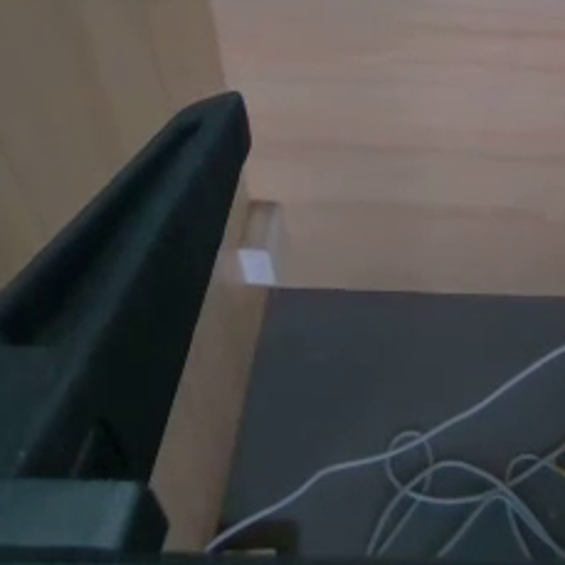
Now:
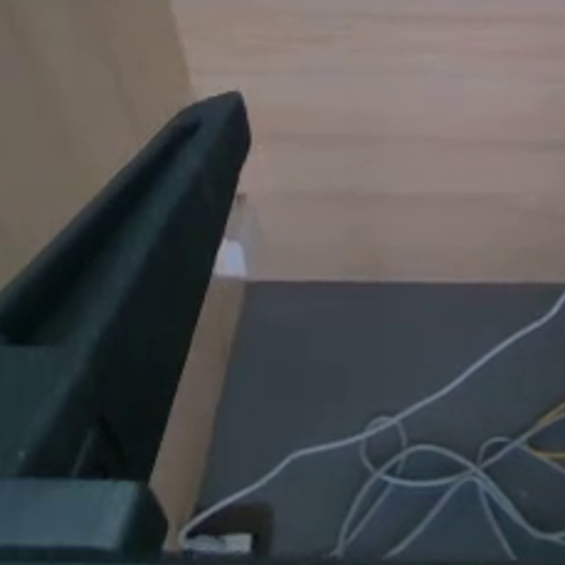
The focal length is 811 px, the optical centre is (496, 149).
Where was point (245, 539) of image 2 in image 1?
[269, 553]
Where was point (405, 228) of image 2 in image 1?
[437, 240]
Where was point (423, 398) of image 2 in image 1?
[451, 413]
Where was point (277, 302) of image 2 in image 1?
[302, 311]
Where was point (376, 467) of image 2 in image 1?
[402, 484]
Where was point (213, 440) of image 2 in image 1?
[238, 452]
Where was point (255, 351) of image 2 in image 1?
[280, 361]
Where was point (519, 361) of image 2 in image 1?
[548, 377]
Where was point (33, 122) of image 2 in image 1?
[89, 137]
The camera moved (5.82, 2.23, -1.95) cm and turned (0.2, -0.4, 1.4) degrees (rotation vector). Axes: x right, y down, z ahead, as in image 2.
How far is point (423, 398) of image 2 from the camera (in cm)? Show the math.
Match in image 1: (451, 413)
Lens distortion: small
Without the rotation = (451, 413) rotated by (-0.2, 0.4, -1.4) degrees = (463, 417)
Disparity in x = 463 - 423 = 40 px
Pixels from centre = 463 - 496 = -33 px
Depth = (focal length * move right - pixels from centre * move ahead) / disparity = (811 * 5.82 - (-33) * (-1.95)) / 40 = (4720.02 - 64.35) / 40 = 4655.67 / 40 = 116.4 cm
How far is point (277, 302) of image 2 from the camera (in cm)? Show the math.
Match in image 1: (302, 311)
Lens distortion: small
Without the rotation = (302, 311) rotated by (-0.2, 0.4, -1.4) degrees = (312, 318)
Disparity in x = 312 - 277 = 35 px
Pixels from centre = 312 - 496 = -184 px
Depth = (focal length * move right - pixels from centre * move ahead) / disparity = (811 * 5.82 - (-184) * (-1.95)) / 35 = (4720.02 - 358.8) / 35 = 4361.22 / 35 = 124.6 cm
